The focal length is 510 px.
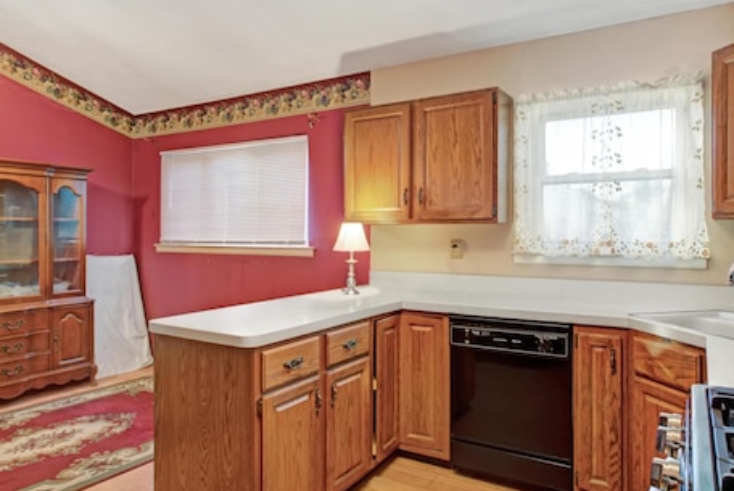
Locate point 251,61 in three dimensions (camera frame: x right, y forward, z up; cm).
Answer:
(-83, 379, 135)

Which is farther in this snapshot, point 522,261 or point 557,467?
point 522,261

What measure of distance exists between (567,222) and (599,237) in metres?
0.19

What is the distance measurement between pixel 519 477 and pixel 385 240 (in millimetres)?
1683

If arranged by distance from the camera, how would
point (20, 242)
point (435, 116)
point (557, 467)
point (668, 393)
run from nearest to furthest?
point (668, 393) < point (557, 467) < point (435, 116) < point (20, 242)

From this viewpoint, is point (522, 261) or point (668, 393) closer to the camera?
point (668, 393)

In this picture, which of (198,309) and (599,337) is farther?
(198,309)

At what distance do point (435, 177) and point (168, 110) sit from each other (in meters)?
3.10

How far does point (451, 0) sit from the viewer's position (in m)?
2.74

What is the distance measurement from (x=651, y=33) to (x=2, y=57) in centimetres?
470

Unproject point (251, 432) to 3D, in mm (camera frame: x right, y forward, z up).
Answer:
(-417, 1943, -684)

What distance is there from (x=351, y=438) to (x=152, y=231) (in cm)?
347

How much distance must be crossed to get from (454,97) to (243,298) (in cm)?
255

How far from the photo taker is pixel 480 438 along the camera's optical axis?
2581mm

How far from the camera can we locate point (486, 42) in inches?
121

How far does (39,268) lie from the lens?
4.14 metres

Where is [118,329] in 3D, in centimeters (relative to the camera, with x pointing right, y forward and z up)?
(-222, 479, -74)

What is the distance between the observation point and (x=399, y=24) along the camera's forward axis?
9.94ft

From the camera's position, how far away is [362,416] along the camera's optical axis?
2.55 m

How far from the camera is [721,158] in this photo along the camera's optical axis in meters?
2.21

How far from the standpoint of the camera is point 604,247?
2742 mm

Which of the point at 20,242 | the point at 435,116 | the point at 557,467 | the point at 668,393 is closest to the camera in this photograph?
the point at 668,393

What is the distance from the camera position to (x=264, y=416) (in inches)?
77.8
